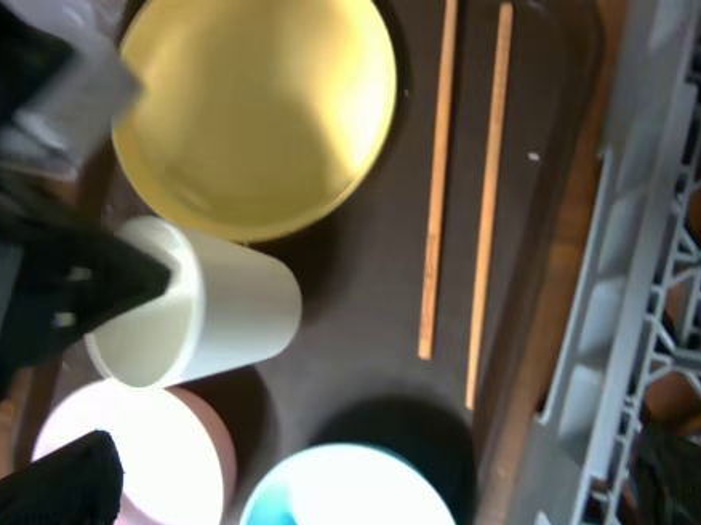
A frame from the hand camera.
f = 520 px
hey, quick one: which side does the cup @ <186, 344> need to scoot toward to be centred horizontally in the picture?
right
In the photo, does the yellow plate @ <250, 133> need to be moved right or left to come in line with the stationary gripper?
right
Relative to the photo, should the yellow plate @ <250, 133> be pushed down or up so it arrives at the cup @ <186, 344>?
down
Seen from the camera, does the yellow plate @ <250, 133> have to move closer or farther to get over to the cup @ <186, 344>?
closer
